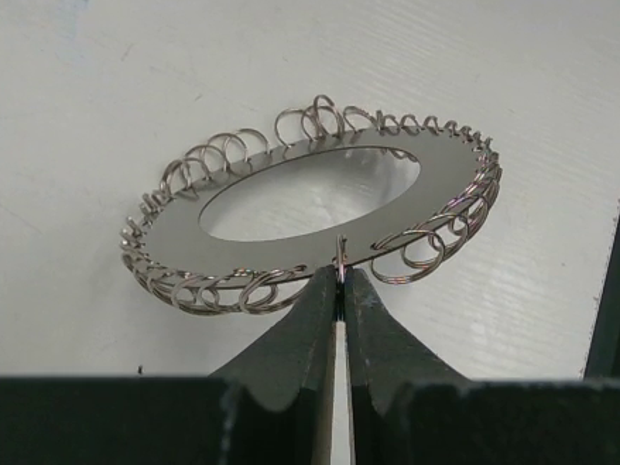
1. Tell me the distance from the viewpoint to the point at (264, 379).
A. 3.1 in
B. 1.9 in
A
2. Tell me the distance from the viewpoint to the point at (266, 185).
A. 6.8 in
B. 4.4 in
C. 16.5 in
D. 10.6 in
D
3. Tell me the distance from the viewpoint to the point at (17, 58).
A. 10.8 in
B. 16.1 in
A
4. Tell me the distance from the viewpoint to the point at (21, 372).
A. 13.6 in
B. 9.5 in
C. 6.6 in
B
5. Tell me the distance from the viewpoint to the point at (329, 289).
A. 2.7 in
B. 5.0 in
B
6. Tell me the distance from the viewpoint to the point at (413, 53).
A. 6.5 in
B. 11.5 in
B
